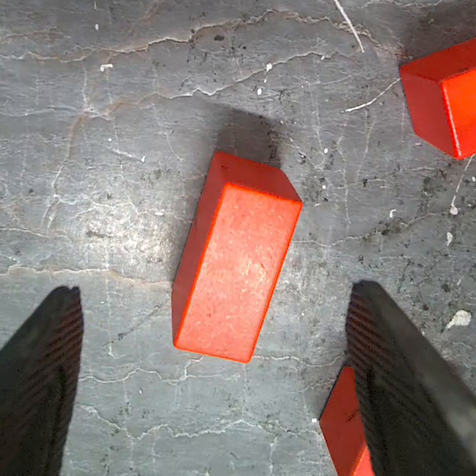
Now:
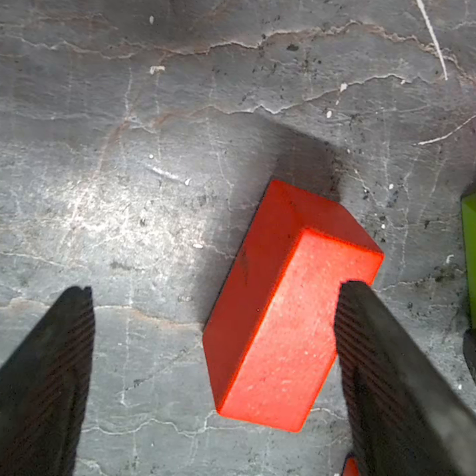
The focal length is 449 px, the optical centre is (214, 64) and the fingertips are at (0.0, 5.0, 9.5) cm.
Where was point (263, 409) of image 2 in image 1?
[212, 341]
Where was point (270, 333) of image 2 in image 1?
[209, 275]
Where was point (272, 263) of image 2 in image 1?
[209, 217]
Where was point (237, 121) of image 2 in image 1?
[179, 104]
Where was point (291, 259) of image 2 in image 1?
[219, 210]
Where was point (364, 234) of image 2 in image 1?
[289, 189]
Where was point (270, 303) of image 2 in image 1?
[206, 249]
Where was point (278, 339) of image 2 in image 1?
[217, 279]
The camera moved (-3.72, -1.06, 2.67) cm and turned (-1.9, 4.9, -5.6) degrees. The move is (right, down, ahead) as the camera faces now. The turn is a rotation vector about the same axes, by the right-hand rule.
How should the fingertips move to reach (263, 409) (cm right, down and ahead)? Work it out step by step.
In image 1: (212, 341)
Lens distortion: small
Corrected for the turn = (212, 341) rotated by (1.9, -4.9, 5.6) degrees = (148, 319)
Parallax in x = 148 - 263 = -115 px
Pixels from centre = 148 - 214 = -66 px
Depth = (focal length × move right - pixels from centre × move ahead) / parallax = (449 × (-3.72) - (-66) × 2.67) / (-115) = (-1670.28 - (-176.22)) / (-115) = -1494.06 / (-115) = 13.0 cm
Right of the camera ≈ 1.4 cm
Down from the camera ≈ 9.4 cm
Offset = (right, down, depth) - fingertips = (1.4, 9.4, 13.0) - (0.0, 5.0, 9.5) = (1.4, 4.4, 3.5) cm
If I closed now, would that point be between the fingertips? no
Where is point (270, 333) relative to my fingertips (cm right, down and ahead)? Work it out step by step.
In image 1: (209, 275)
Lens distortion: small
Corrected for the turn = (209, 275) rotated by (1.9, -4.9, 5.6) degrees = (151, 255)
Parallax in x = 151 - 270 = -119 px
Pixels from centre = 151 - 214 = -63 px
Depth = (focal length × move right - pixels from centre × move ahead) / parallax = (449 × (-3.72) - (-63) × 2.67) / (-119) = (-1670.28 - (-168.21)) / (-119) = -1502.07 / (-119) = 12.6 cm
Right of the camera ≈ 1.6 cm
Down from the camera ≈ 7.1 cm
Offset = (right, down, depth) - fingertips = (1.6, 7.1, 12.6) - (0.0, 5.0, 9.5) = (1.6, 2.1, 3.1) cm
If I closed now, would that point be between the fingertips? no
